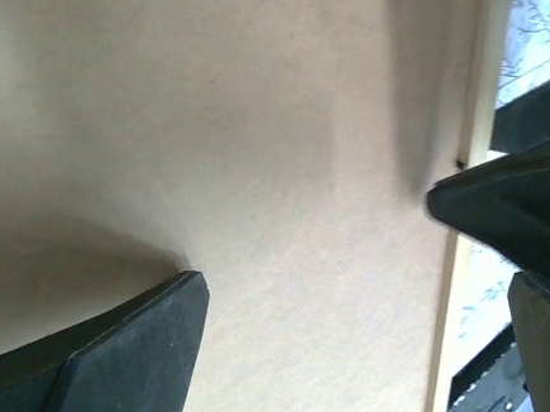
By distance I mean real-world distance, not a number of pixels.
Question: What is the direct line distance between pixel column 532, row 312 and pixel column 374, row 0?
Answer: 102 millimeters

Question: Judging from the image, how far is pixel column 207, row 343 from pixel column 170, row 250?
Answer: 39 millimeters

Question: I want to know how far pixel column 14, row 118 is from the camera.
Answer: 119 millimeters

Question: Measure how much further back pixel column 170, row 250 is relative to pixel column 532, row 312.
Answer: 33 millimeters

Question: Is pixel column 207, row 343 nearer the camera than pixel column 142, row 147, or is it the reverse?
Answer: Pixel column 142, row 147

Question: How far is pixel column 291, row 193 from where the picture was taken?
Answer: 172 millimeters

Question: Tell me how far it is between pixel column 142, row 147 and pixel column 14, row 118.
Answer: 27 millimeters

